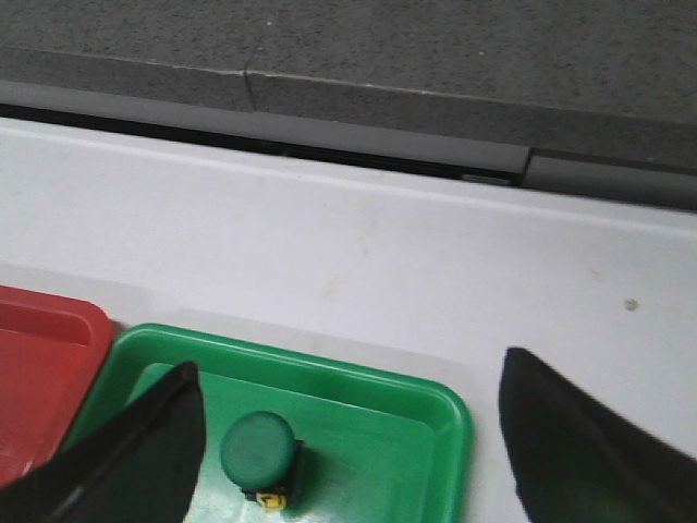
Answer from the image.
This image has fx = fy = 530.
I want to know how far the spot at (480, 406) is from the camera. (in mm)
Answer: 357 mm
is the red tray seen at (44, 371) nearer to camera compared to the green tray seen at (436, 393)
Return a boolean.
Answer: False
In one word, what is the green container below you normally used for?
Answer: holding
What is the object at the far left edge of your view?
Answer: a red tray
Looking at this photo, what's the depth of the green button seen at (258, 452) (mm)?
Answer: 274 mm
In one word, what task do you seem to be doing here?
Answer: sorting
